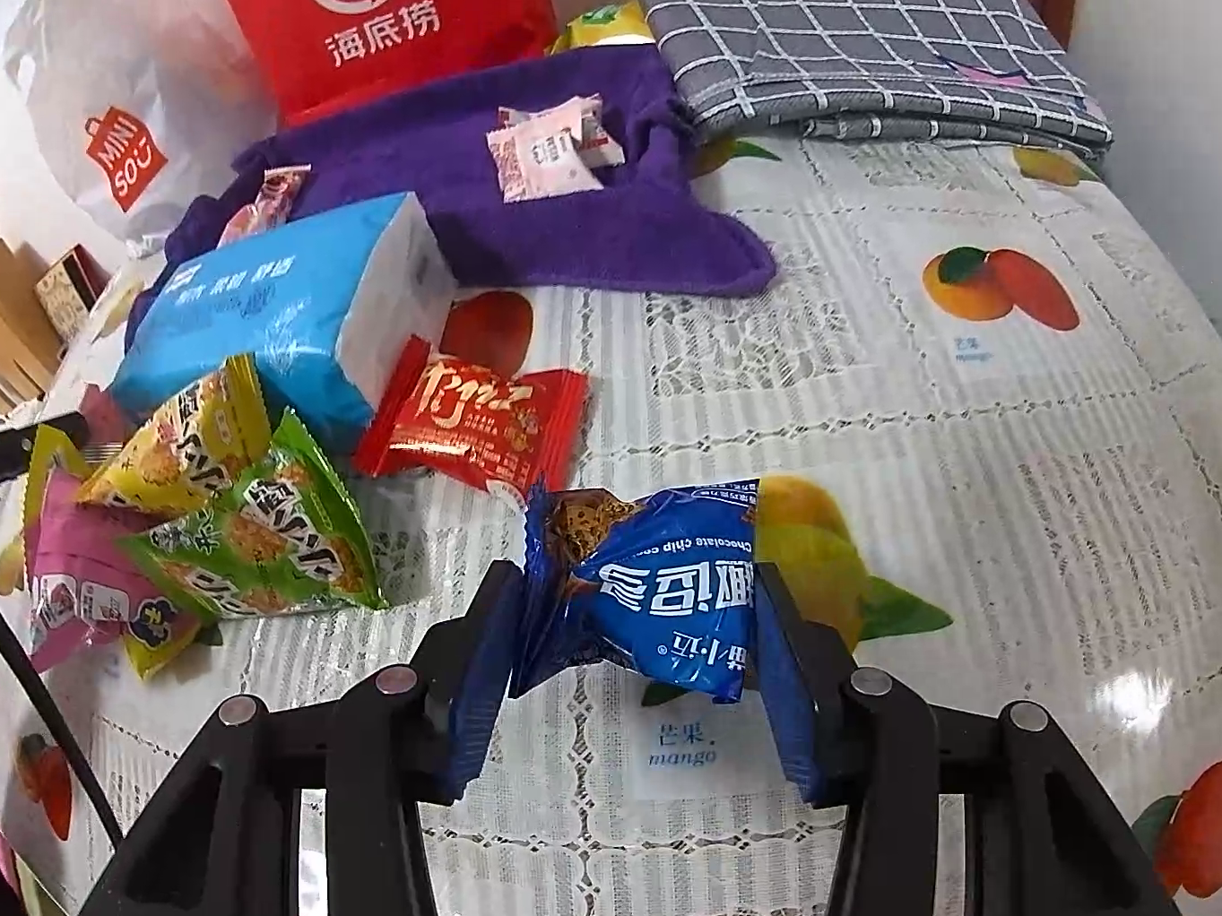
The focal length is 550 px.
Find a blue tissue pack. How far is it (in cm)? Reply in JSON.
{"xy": [326, 295], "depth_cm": 15.7}
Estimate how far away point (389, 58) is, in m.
0.310
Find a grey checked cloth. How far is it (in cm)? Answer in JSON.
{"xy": [835, 32], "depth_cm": 28.5}
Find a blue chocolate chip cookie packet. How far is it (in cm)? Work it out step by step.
Location: (645, 586)
Edge pixels: (525, 585), (752, 591)
Apparent size = sqrt((752 - 525)^2 + (591 - 585)^2) = 227 px
Physical size: about 4.6 cm
Depth = focal length * physical size / apparent size = 550 * 4.6 / 227 = 11.1 cm
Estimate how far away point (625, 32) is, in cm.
31.4
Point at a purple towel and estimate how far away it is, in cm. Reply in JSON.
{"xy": [640, 230], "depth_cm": 20.2}
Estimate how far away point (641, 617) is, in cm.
10.3
